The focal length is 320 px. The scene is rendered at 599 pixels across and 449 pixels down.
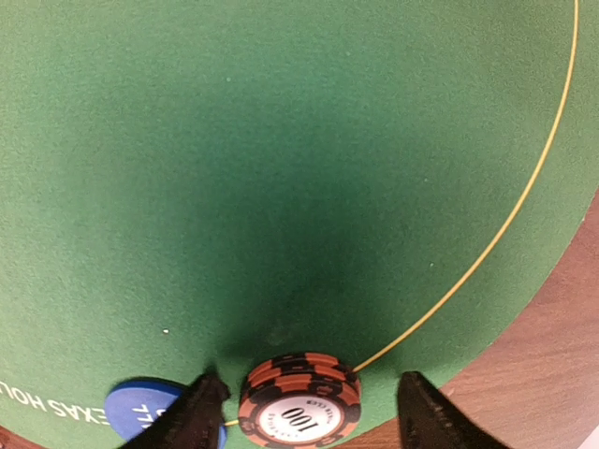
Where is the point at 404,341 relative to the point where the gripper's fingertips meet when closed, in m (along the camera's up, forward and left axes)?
(0.016, 0.002, -0.031)

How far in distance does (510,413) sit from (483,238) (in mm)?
121

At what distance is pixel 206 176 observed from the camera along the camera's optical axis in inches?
2.85

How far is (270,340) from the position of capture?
8.9 cm

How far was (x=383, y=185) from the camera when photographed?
0.253 feet

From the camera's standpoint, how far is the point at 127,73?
0.204ft

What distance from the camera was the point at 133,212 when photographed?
7.3cm

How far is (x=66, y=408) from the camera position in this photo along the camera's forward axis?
94mm

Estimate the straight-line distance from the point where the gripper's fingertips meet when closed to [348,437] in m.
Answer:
0.041

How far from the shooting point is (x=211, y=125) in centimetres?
6.9

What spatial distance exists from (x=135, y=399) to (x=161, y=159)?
0.084 metres

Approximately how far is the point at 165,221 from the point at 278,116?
0.038 metres

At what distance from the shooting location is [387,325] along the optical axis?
9.1 cm

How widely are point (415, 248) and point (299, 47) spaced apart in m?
0.059

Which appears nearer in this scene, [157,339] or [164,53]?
[164,53]

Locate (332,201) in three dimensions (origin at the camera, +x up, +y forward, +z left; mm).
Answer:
(5, 77, -7)

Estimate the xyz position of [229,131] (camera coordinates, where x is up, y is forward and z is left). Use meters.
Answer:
(0.021, 0.070, 0.017)

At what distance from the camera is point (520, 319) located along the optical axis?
0.100m

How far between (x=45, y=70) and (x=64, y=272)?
0.059 metres

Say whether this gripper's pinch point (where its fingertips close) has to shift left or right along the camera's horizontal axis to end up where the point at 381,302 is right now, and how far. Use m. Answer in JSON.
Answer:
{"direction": "right", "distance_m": 0.021}

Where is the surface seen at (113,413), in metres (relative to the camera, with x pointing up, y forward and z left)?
(-0.074, 0.091, 0.073)

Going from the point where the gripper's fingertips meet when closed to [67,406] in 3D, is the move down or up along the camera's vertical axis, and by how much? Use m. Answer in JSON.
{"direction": "down", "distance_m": 0.025}

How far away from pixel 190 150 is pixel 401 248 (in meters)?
0.060

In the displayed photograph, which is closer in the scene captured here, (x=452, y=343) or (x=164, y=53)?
(x=164, y=53)
